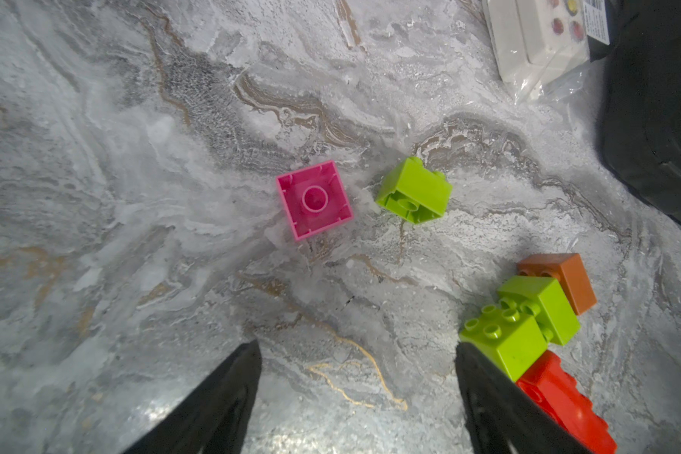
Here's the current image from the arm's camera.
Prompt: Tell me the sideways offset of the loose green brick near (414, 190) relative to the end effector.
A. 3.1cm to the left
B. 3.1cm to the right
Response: B

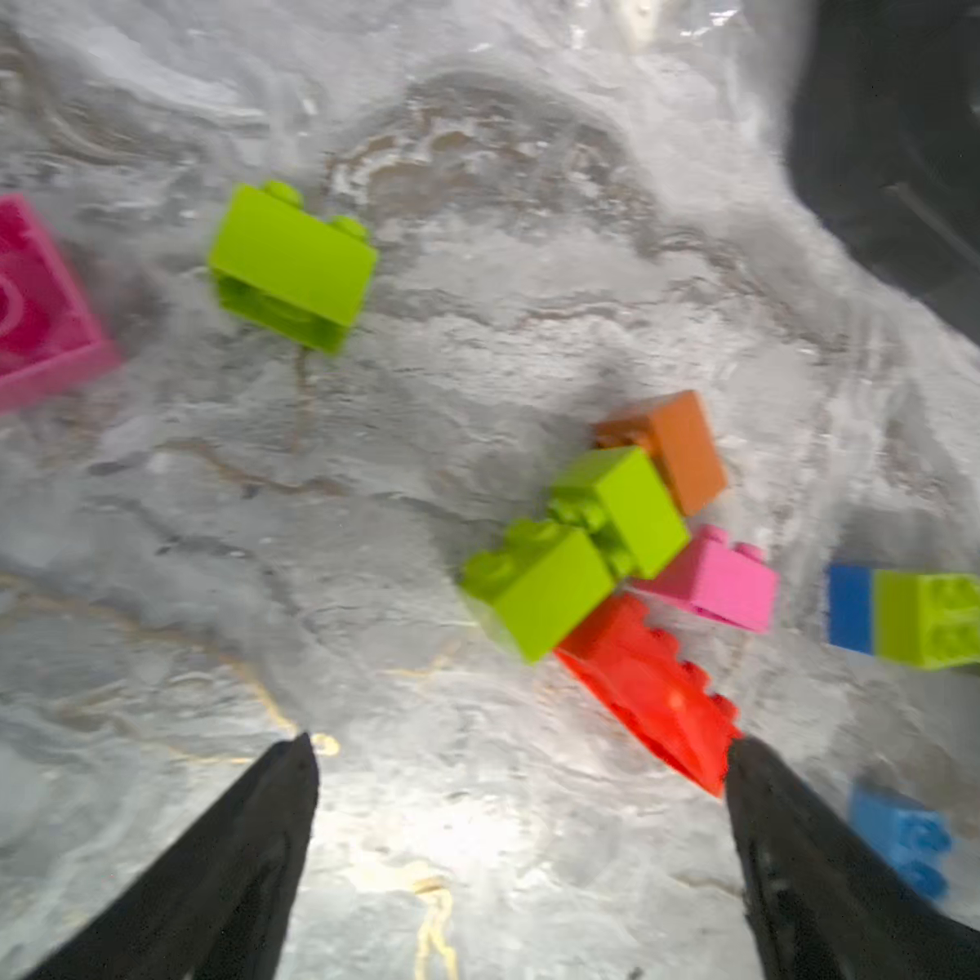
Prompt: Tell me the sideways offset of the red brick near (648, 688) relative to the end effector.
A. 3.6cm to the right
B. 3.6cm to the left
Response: A

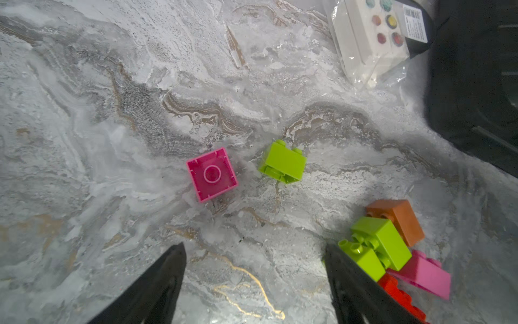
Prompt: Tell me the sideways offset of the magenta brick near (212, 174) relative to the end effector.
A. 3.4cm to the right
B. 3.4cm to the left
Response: B

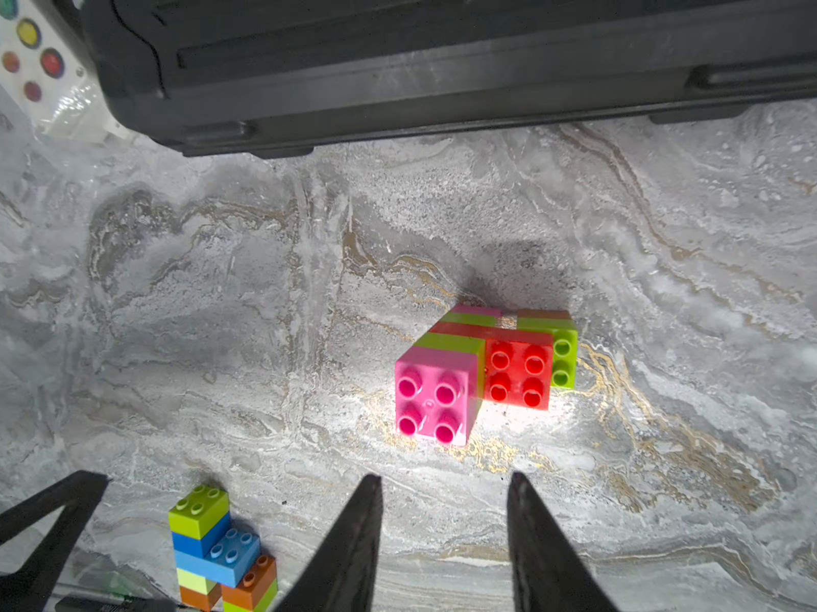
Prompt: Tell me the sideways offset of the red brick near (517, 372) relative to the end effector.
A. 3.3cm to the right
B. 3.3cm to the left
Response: A

